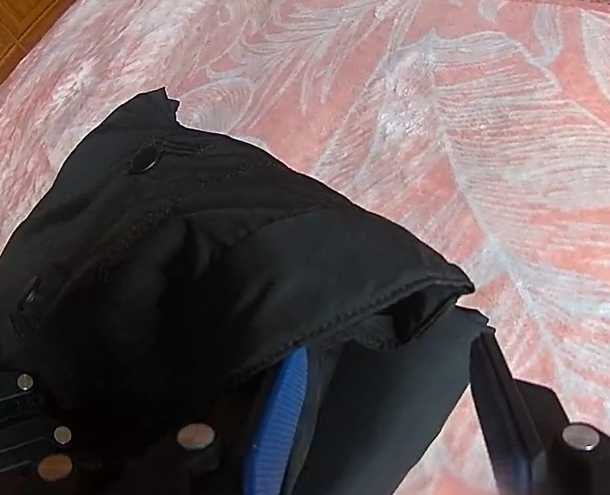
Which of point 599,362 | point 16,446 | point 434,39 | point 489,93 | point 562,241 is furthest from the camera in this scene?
point 434,39

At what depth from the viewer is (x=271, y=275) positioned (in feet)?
0.414

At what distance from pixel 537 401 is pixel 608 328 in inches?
4.66

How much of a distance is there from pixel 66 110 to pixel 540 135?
0.592m

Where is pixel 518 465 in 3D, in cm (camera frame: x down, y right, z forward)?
(3.9, 3.5, 7.2)

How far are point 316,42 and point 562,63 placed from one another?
20.4cm

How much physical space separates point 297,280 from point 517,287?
12.4 centimetres

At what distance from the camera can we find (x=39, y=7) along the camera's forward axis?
71.50 inches

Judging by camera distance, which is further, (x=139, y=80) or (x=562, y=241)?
(x=139, y=80)

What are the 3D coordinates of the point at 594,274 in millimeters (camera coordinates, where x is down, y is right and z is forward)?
(13, 127, 186)

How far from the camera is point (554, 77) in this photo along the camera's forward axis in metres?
0.247

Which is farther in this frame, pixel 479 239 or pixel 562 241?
pixel 479 239

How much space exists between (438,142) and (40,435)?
0.807 ft

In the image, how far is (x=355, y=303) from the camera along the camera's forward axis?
0.116 m

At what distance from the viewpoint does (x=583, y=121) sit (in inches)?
8.83

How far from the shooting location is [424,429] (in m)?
0.169

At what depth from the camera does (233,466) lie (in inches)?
3.14

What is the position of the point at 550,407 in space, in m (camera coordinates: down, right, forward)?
(0.032, 0.047, 0.083)

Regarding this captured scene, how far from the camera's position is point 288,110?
346mm

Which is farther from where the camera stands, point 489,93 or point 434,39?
point 434,39

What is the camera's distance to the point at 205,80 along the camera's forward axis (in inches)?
17.07

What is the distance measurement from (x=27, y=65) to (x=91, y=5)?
0.204 m

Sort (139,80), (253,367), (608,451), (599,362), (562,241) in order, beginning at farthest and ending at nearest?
(139,80) → (562,241) → (599,362) → (253,367) → (608,451)
